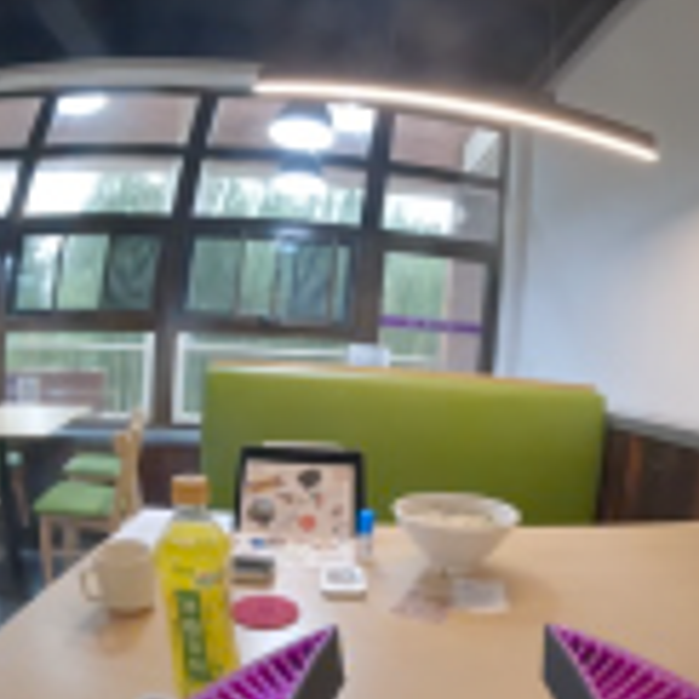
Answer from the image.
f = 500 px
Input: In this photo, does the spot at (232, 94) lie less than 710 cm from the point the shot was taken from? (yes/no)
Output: yes
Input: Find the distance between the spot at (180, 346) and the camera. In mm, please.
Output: Looks like 3282 mm.
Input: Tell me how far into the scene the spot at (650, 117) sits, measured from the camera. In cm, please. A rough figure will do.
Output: The spot at (650, 117) sits about 173 cm away.
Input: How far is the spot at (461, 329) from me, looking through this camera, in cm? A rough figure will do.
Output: It's about 356 cm away.
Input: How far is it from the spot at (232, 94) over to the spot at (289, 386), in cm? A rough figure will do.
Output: Straight line: 272 cm.
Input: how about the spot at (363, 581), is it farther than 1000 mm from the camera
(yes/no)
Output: no
